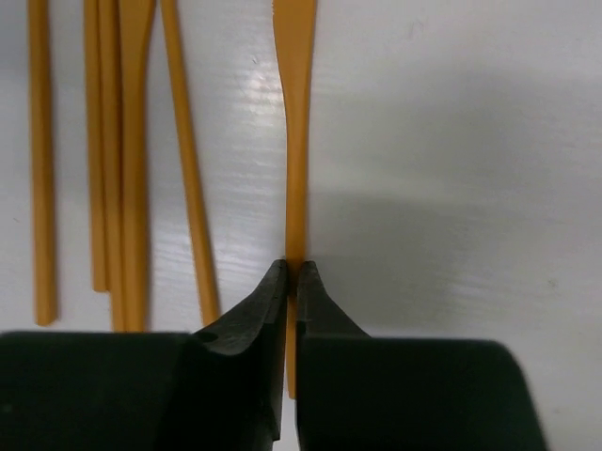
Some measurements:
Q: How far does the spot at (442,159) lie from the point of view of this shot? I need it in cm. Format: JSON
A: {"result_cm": 13.3}
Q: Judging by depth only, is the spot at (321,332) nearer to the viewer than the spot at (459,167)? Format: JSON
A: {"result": true}
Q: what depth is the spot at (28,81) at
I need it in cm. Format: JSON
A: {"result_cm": 13.7}
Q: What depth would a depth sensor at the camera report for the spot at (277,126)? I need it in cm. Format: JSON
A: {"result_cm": 13.4}
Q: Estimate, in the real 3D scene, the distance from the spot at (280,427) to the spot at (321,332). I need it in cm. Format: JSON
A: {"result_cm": 2.3}
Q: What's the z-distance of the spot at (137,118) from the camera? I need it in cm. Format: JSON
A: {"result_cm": 13.6}
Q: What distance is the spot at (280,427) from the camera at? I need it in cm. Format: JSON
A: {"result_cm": 7.9}
